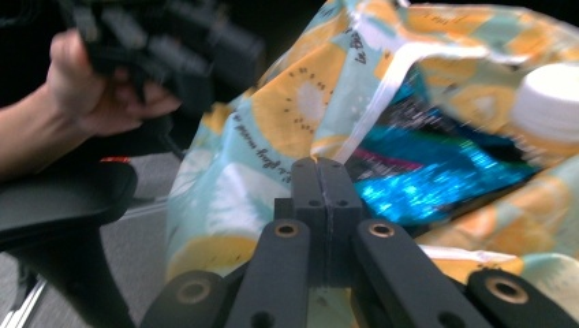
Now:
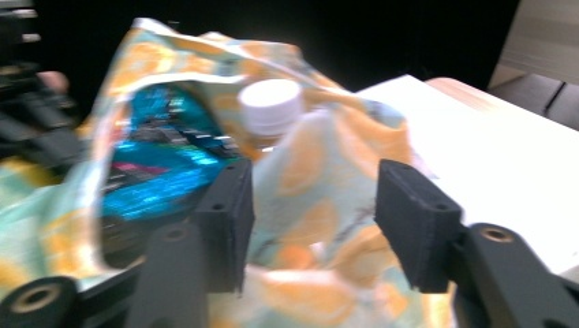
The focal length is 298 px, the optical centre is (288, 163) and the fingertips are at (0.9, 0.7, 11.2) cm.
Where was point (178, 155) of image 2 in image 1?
[444, 150]
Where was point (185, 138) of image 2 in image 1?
[455, 130]
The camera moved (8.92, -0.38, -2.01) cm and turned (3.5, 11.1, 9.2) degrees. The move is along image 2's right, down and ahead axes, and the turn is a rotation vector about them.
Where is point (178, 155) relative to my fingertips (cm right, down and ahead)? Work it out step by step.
In image 1: (444, 150)
Lens distortion: small
Without the rotation = (444, 150) rotated by (-3.5, -11.1, -9.2) degrees = (374, 150)
Shift in x = 374 - 178 = 196 px
Pixels from centre = 374 - 288 = 86 px
Depth = (focal length × move right - pixels from centre × move ahead) / shift = (298 × 8.92 - 86 × (-2.01)) / 196 = (2658.16 - (-172.86)) / 196 = 2831.02 / 196 = 14.4 cm
Right of the camera = (x - centre x) × depth / focal length = (178 - 288) × 14.4 / 298 = -5.3 cm
Down from the camera = (y - centre y) × depth / focal length = (155 - 163) × 14.4 / 298 = -0.4 cm
Offset = (right, down, depth) - fingertips = (-5.3, -0.4, 14.4) - (0.9, 0.7, 11.2) = (-6.2, -1.1, 3.2) cm
Between the fingers? no
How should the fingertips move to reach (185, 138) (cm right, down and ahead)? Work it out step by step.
In image 1: (455, 130)
Lens distortion: small
Without the rotation = (455, 130) rotated by (-3.5, -11.1, -9.2) degrees = (380, 131)
Shift in x = 380 - 185 = 195 px
Pixels from centre = 380 - 288 = 92 px
Depth = (focal length × move right - pixels from centre × move ahead) / shift = (298 × 8.92 - 92 × (-2.01)) / 195 = (2658.16 - (-184.92)) / 195 = 2843.08 / 195 = 14.6 cm
Right of the camera = (x - centre x) × depth / focal length = (185 - 288) × 14.6 / 298 = -5.0 cm
Down from the camera = (y - centre y) × depth / focal length = (138 - 163) × 14.6 / 298 = -1.2 cm
Offset = (right, down, depth) - fingertips = (-5.0, -1.2, 14.6) - (0.9, 0.7, 11.2) = (-5.9, -1.9, 3.4) cm
Between the fingers? no
